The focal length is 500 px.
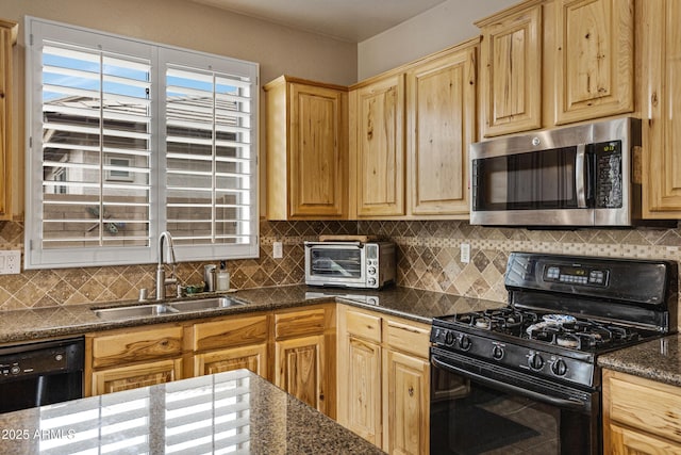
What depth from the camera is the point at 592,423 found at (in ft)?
5.45

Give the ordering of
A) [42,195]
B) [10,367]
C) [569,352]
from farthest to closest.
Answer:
[42,195], [10,367], [569,352]

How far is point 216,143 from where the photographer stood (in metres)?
3.22

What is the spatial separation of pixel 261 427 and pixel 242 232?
2391 millimetres

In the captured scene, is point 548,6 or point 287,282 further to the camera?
point 287,282

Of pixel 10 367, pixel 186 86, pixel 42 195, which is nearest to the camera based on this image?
pixel 10 367

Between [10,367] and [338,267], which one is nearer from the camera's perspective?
[10,367]

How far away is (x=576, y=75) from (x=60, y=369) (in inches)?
99.9

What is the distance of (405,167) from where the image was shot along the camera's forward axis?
9.96ft

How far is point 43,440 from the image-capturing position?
1.03 metres

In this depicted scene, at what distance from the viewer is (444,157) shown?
2771 mm

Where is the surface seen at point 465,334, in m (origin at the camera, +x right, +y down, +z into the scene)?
(0.53, 0.45, 2.15)

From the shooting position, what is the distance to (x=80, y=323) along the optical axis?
2279 mm

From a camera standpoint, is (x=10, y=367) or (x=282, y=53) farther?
(x=282, y=53)

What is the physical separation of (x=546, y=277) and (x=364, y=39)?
91.9 inches

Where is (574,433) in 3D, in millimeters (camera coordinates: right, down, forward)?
(790, 695, 1703)

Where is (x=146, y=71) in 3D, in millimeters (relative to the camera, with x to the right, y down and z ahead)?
(-1154, -923, 2992)

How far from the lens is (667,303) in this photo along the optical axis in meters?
2.06

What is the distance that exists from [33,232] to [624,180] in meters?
2.80

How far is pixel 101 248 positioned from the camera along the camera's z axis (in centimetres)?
285

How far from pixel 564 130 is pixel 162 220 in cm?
225

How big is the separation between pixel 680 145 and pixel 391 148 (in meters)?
1.62

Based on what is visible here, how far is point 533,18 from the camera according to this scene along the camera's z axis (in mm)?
2279
